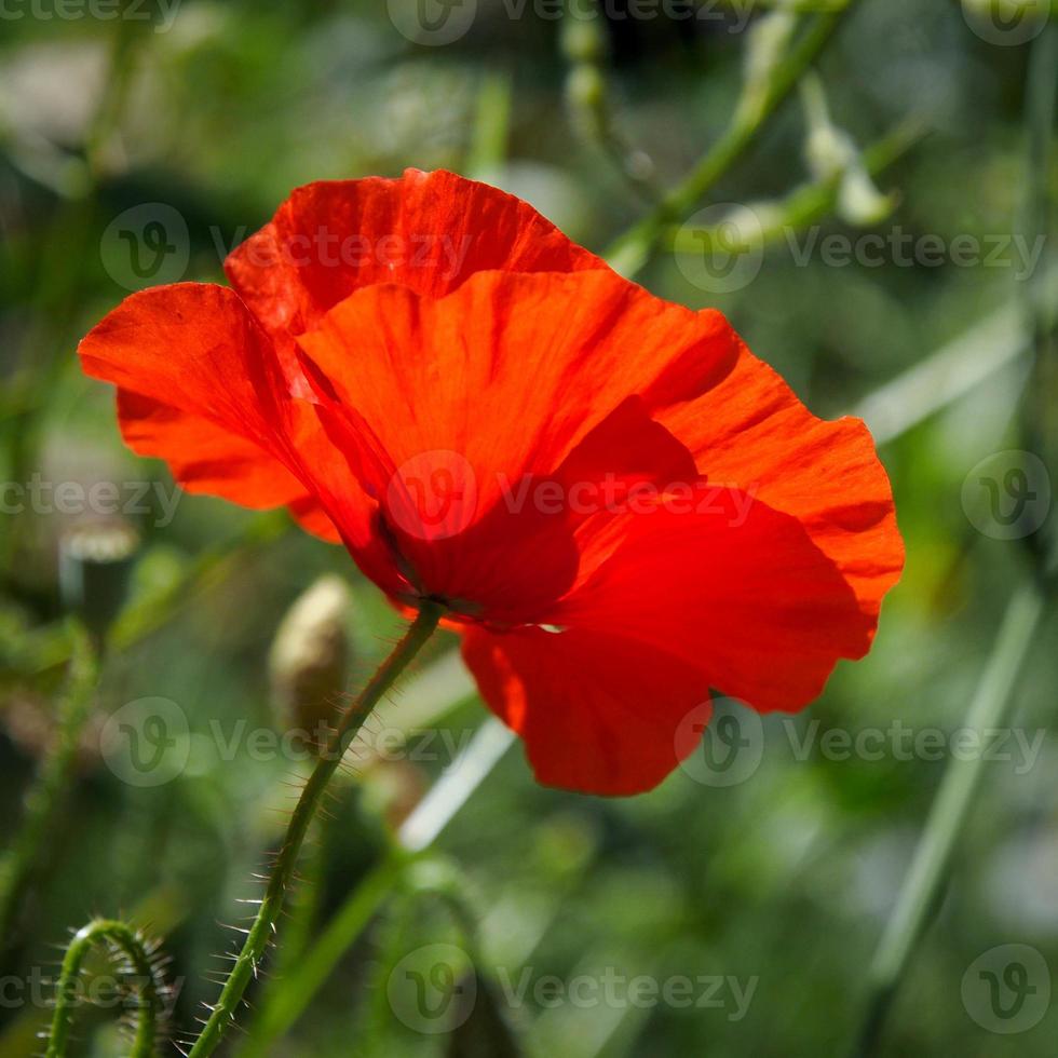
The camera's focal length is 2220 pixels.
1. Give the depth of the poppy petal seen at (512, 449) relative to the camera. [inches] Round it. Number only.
7
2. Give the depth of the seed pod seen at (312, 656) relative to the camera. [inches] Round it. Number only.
9
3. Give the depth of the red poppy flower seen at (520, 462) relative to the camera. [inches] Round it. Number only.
7
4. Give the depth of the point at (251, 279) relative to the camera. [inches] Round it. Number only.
8
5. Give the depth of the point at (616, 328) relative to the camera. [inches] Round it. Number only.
7
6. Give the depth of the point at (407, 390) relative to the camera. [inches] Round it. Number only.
7
